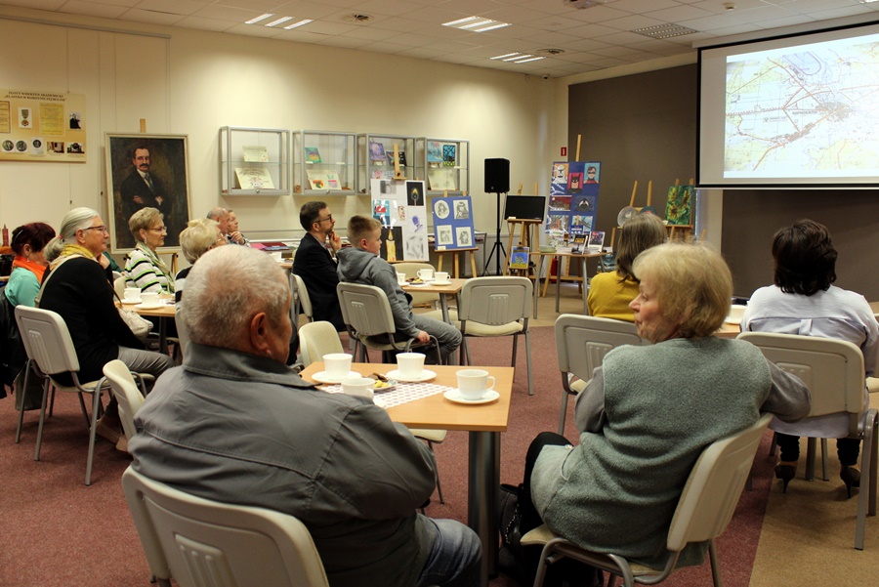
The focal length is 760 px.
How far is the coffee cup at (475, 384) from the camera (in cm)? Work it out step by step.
Edges: (457, 384), (493, 384)
Physical size ~ 11.5 cm
Size in the image = 493 - 457 = 36 px
Depth = focal length * physical size / size in the image = 760 * 11.5 / 36 = 242.8 cm
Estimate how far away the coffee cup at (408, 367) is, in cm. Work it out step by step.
Edges: (396, 361), (424, 361)
Physical size ~ 9.9 cm
Size in the image = 424 - 396 = 28 px
Depth = focal length * physical size / size in the image = 760 * 9.9 / 28 = 268.7 cm
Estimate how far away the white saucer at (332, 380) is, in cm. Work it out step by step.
Edges: (311, 377), (361, 377)
Physical size ~ 17.2 cm
Size in the image = 361 - 311 = 50 px
Depth = focal length * physical size / size in the image = 760 * 17.2 / 50 = 261.4 cm
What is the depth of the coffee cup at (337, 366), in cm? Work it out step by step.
Edges: (323, 361), (352, 361)
Physical size ~ 9.9 cm
Size in the image = 352 - 323 = 29 px
Depth = focal length * physical size / size in the image = 760 * 9.9 / 29 = 259.4 cm
